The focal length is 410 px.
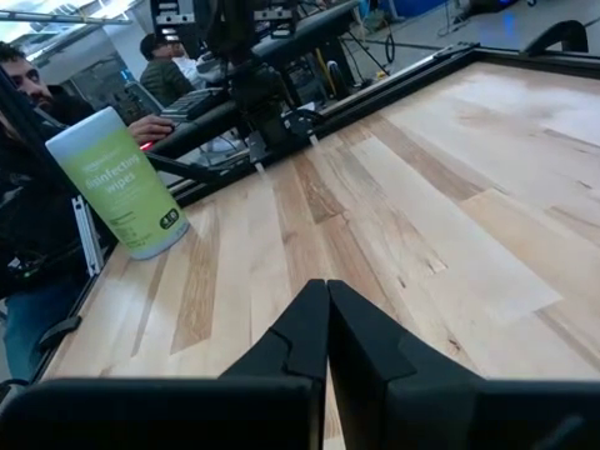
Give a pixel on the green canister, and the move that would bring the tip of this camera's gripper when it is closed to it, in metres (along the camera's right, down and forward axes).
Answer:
(119, 188), offset (-0.263, -0.071, 0.456)

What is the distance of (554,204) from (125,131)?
53.1 cm

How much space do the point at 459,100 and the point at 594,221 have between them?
34.7 centimetres

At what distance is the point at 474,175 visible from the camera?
1.373 ft

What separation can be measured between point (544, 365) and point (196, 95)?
1.28 m

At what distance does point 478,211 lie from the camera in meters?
0.37

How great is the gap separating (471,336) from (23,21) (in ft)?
18.27

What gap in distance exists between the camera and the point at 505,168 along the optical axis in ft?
1.33

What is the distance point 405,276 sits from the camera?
339 mm

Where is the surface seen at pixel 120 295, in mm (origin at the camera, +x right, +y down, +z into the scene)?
(-248, 98, 552)

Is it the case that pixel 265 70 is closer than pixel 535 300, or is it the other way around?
pixel 535 300

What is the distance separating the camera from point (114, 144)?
0.56m

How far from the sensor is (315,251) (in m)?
0.43

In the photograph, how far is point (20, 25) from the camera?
4277 mm

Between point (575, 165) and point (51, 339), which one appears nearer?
point (575, 165)

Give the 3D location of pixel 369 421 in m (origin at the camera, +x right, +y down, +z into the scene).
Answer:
(0.012, 0.033, 0.069)

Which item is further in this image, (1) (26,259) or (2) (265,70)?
(1) (26,259)

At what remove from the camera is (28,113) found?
2.106 feet
